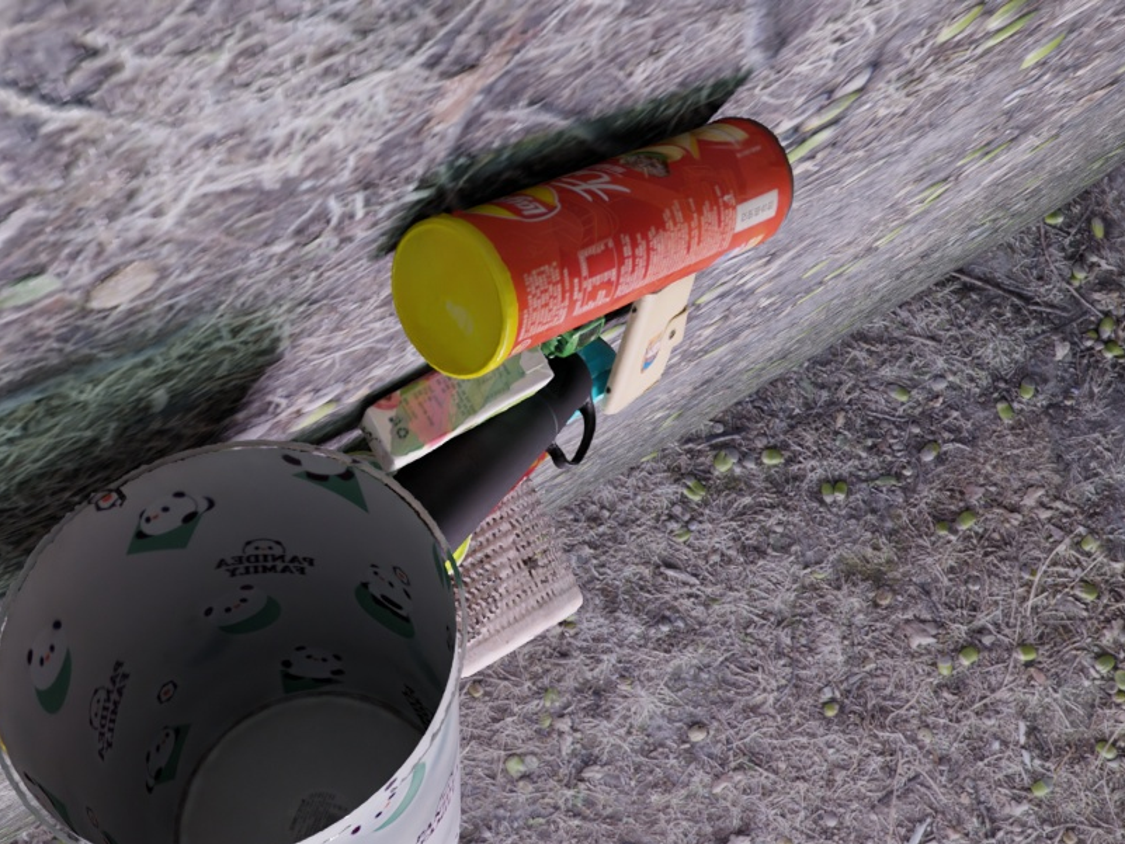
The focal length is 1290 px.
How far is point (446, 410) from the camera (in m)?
0.825
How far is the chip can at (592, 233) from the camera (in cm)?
61.0
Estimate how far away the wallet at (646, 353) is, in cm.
102.1
